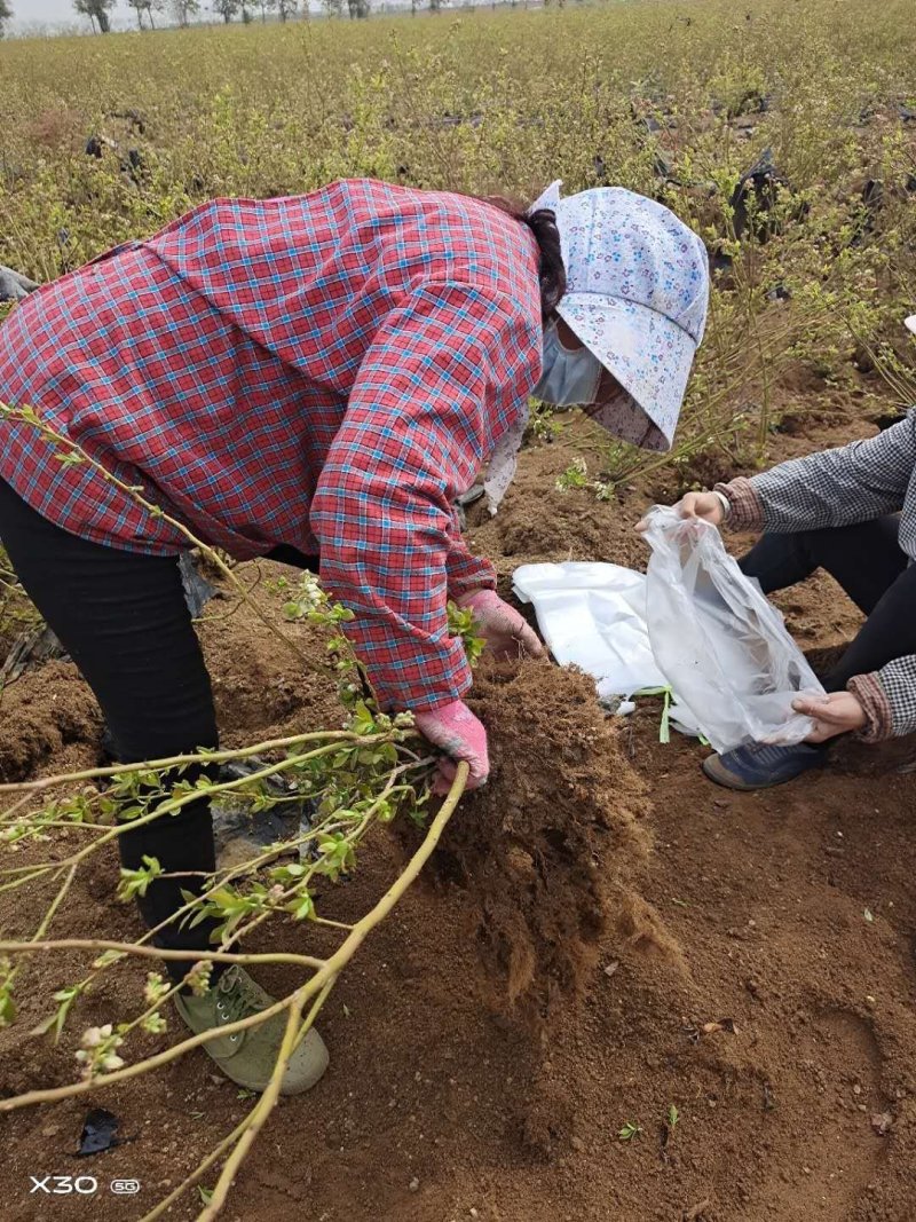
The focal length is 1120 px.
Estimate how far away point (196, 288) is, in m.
1.252
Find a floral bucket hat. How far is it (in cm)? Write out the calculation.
Pixel: (634, 304)
Endpoints: (607, 188), (665, 448)
Apparent size = √((665 - 607)² + (448 - 188)²) = 266 px
True size ≈ 31.7 cm
Depth = focal length · true size / apparent size = 1120 · 31.7 / 266 = 133.5 cm
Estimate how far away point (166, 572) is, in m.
1.379
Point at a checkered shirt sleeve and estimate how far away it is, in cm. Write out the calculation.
Pixel: (417, 480)
Endpoints: (380, 696), (453, 283)
Apparent size = √((453 - 380)² + (696 - 283)²) = 419 px
True size ≈ 43.9 cm
Depth = focal length · true size / apparent size = 1120 · 43.9 / 419 = 117.3 cm
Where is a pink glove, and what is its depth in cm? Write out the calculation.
Pixel: (456, 743)
Endpoints: (442, 706), (471, 788)
Apparent size = √((471 - 442)² + (788 - 706)²) = 87 px
True size ≈ 10.0 cm
Depth = focal length · true size / apparent size = 1120 · 10.0 / 87 = 128.7 cm
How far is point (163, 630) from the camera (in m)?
1.392
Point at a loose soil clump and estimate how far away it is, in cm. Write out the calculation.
Pixel: (545, 835)
Endpoints: (537, 1018), (552, 667)
Apparent size = √((552 - 537)² + (1018 - 667)²) = 351 px
True size ≈ 44.9 cm
Depth = focal length · true size / apparent size = 1120 · 44.9 / 351 = 143.3 cm
